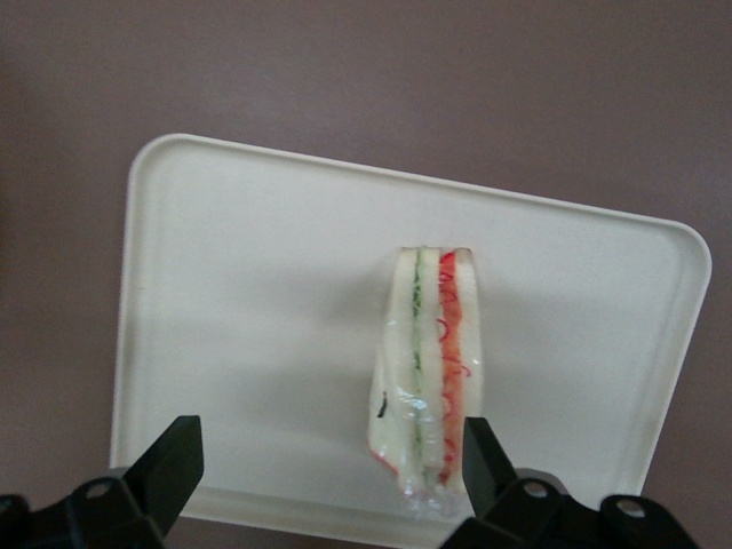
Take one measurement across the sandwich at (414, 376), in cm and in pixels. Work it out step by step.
Actual size ≈ 6.7 cm
Endpoints: (373, 372), (483, 383)
Apparent size = √((483 − 373)² + (383 − 372)²) = 111 px
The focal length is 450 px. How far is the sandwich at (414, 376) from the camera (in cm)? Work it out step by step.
Depth = focal length × actual size ÷ apparent size = 450 × 6.7 ÷ 111 = 27.2 cm
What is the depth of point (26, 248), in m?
0.29
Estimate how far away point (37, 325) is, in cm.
30.2
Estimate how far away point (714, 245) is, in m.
0.30
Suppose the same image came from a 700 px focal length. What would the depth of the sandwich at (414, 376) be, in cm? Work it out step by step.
Depth = focal length × actual size ÷ apparent size = 700 × 6.7 ÷ 111 = 42.3 cm
